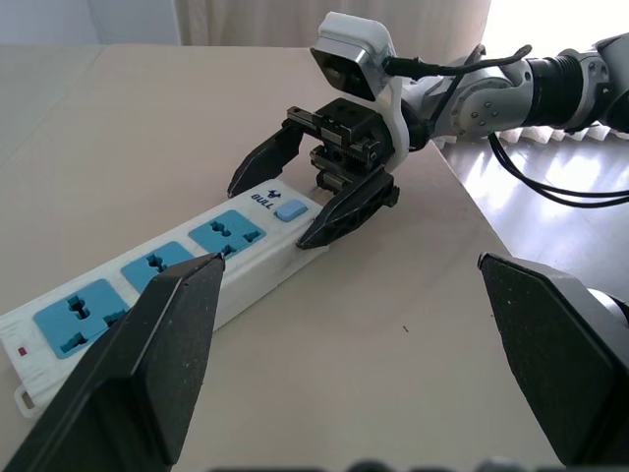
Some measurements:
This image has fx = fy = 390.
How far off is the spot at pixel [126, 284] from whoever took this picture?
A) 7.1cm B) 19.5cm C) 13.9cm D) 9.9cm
B
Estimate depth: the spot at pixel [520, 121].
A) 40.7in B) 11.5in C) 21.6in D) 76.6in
B
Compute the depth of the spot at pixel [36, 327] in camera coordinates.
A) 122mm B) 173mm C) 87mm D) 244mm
B
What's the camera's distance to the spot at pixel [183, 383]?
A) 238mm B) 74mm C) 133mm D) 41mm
B
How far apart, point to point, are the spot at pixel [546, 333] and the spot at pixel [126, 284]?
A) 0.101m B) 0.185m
B
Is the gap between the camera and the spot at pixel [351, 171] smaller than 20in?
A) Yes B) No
A
